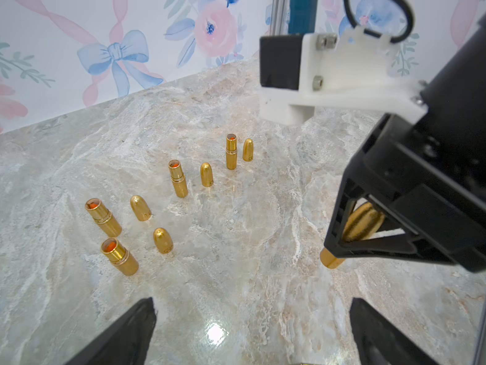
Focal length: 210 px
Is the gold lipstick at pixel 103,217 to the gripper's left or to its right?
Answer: Left
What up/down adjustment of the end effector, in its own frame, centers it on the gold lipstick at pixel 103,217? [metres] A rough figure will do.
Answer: 0.05 m down
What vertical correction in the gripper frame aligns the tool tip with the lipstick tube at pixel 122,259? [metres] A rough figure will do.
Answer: 0.08 m down
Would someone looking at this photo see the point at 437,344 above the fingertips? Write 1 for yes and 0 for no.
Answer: 0
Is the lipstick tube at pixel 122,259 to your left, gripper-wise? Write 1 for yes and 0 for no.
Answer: 1
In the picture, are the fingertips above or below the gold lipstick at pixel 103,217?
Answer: Below
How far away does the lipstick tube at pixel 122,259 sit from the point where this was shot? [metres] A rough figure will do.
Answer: 0.22 m
